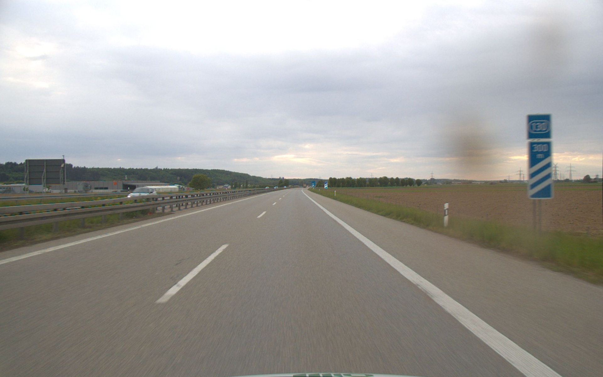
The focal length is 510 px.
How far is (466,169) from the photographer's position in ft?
46.6

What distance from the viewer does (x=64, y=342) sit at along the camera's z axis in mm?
4922

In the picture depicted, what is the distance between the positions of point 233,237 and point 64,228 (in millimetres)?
5965

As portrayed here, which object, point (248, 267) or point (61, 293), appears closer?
point (61, 293)

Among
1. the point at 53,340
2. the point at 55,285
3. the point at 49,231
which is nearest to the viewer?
the point at 53,340

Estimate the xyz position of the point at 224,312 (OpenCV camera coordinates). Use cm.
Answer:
(-102, 149, 624)

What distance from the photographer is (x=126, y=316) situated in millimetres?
5936

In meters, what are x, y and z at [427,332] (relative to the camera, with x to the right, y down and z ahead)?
(1.32, 1.51, 5.49)

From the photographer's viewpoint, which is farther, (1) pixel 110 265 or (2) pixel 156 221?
(2) pixel 156 221

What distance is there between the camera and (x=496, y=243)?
13642 mm

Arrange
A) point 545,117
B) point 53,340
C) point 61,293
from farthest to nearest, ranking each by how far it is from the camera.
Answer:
point 545,117
point 61,293
point 53,340

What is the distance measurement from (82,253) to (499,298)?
8.79 meters

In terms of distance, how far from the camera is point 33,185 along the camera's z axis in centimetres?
5224

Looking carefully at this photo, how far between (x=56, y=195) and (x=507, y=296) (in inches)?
1923

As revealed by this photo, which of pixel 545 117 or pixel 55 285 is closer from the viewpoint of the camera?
pixel 55 285

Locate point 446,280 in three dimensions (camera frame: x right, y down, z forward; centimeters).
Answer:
(235, 152, 849)

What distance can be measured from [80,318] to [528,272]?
7.65 meters

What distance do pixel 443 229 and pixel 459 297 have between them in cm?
1122

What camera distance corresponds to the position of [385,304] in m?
6.72

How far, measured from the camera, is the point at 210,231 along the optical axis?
16.8 m

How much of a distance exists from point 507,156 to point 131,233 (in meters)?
11.4

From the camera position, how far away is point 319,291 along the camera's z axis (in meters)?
7.49

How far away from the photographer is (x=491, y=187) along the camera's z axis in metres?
13.9
